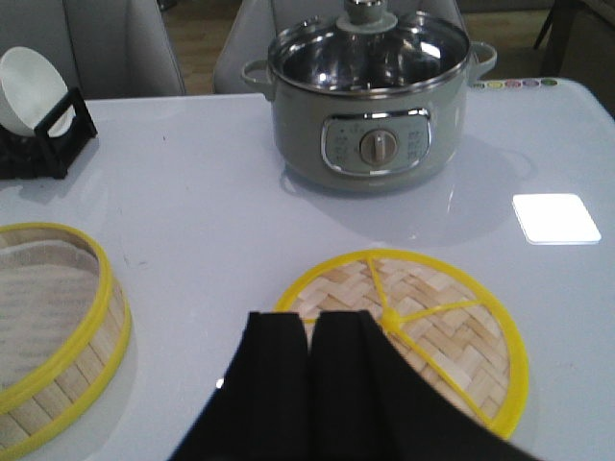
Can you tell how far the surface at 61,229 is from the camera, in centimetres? That's 47.5 cm.
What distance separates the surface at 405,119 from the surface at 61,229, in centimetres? I'd say 36.7 cm.
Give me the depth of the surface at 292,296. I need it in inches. 17.6 in.
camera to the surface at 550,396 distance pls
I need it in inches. Roughly 15.0 in from the viewpoint.
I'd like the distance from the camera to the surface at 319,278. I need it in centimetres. Looks like 46.1 cm.
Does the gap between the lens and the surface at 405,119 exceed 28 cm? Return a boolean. True
